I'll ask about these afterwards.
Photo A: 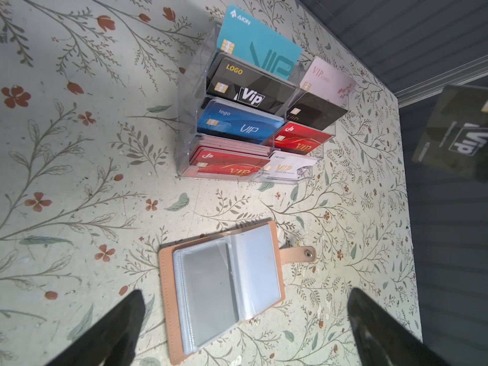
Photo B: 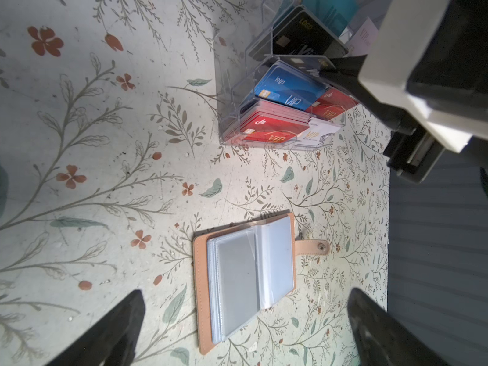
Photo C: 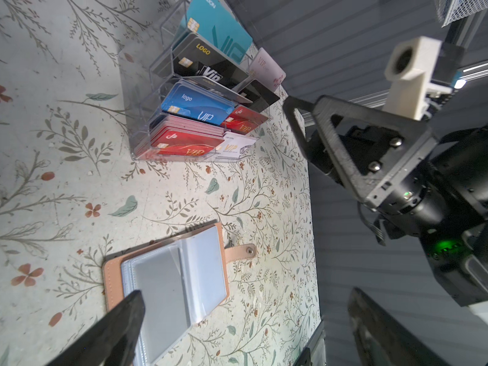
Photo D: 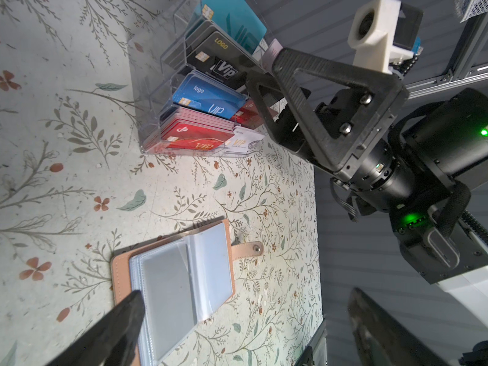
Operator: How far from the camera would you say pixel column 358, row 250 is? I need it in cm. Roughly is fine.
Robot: 72
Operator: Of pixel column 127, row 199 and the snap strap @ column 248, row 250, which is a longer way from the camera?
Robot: snap strap @ column 248, row 250
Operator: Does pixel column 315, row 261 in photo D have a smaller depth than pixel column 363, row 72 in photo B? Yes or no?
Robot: no
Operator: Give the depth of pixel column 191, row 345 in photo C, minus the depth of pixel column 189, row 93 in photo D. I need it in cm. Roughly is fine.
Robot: 6
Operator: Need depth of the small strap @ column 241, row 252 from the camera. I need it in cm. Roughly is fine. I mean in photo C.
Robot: 32
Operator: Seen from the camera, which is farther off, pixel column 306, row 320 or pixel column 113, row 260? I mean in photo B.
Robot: pixel column 306, row 320
